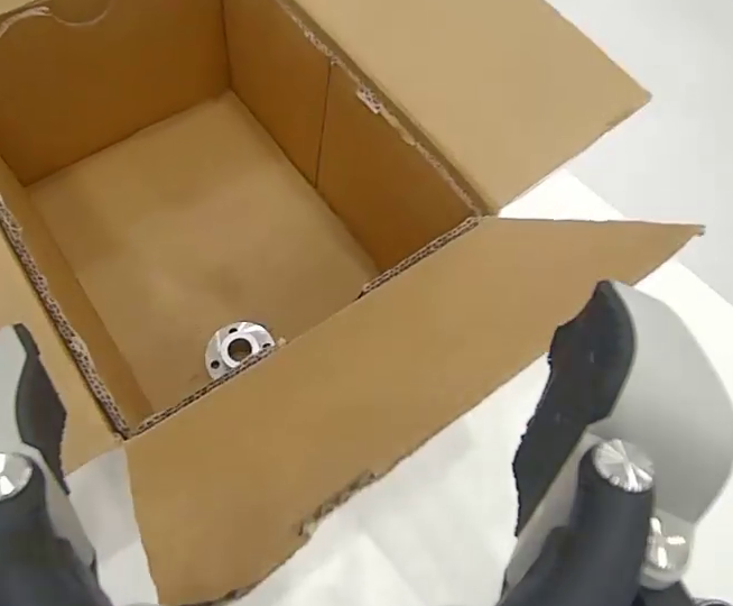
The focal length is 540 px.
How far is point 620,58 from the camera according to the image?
166.0cm

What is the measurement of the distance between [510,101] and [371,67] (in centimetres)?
8.9

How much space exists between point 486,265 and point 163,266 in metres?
0.291

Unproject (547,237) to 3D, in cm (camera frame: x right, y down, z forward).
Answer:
(8.2, -3.0, 25.0)

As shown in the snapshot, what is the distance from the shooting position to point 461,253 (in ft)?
0.925

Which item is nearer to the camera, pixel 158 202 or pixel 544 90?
pixel 544 90

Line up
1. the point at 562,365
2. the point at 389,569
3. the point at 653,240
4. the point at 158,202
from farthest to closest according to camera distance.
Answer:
the point at 158,202 > the point at 389,569 > the point at 653,240 > the point at 562,365

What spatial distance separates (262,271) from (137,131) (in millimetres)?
188

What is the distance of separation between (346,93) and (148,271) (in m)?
0.217

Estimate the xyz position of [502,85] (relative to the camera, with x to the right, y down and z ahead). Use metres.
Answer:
(0.082, -0.132, 0.327)

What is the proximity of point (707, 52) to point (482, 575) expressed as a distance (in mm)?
1969

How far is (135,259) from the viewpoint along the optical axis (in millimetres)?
433

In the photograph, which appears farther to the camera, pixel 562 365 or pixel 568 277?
pixel 568 277

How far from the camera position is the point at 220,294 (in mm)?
431

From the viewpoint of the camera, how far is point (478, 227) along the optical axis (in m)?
0.303

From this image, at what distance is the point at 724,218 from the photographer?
143.5 centimetres

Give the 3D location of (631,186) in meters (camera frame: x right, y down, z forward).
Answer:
(0.699, -0.307, 1.442)

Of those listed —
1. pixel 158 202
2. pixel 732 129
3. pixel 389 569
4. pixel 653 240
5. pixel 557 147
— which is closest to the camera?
pixel 653 240

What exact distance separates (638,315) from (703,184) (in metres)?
1.669

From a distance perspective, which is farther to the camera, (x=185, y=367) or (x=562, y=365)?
(x=185, y=367)

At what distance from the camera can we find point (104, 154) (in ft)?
1.534

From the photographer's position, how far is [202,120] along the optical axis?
49.7cm

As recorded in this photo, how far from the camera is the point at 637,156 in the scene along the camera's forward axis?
1493 millimetres
